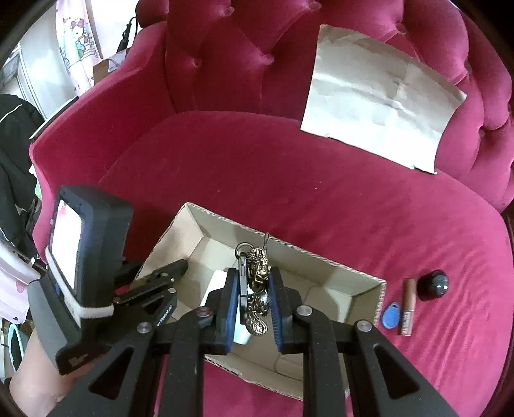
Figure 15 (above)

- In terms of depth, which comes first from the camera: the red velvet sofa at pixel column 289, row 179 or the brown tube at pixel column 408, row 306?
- The brown tube
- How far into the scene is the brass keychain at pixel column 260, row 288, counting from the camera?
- 4.4 inches
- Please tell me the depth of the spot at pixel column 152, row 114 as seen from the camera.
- 16.8 inches
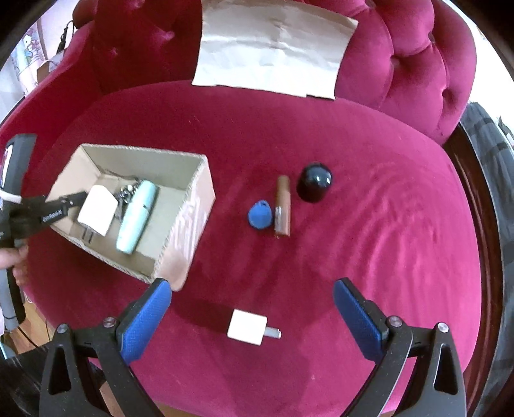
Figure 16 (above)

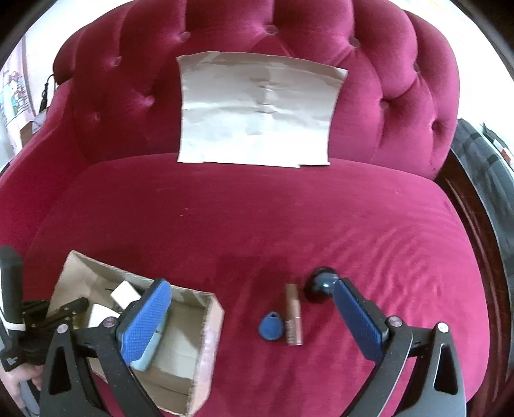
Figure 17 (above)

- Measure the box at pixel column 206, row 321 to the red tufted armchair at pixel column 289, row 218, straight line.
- 7.6 inches
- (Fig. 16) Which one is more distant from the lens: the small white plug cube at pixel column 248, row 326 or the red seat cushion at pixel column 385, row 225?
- The red seat cushion
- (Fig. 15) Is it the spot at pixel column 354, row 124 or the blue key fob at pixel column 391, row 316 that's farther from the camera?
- The spot at pixel column 354, row 124
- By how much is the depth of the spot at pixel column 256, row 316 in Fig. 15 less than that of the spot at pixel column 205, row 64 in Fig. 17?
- 6.4 inches
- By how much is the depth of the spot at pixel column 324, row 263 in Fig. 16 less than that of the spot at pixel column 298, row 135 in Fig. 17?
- 6.4 inches
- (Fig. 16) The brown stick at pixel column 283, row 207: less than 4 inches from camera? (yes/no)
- No
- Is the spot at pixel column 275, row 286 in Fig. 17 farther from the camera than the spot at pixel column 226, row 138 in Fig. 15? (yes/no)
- No
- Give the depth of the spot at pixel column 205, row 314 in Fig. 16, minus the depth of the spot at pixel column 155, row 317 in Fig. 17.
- 3.8 inches
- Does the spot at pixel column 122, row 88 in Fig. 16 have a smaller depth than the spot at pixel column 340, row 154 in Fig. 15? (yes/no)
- No
